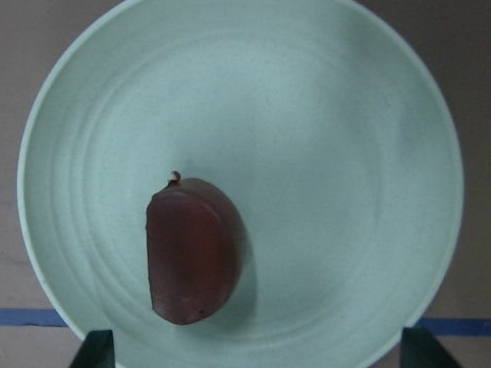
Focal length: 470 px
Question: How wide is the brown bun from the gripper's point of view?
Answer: About 42 mm across.

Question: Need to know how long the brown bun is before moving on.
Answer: It comes to about 63 mm.

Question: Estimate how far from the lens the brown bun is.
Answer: 197 mm.

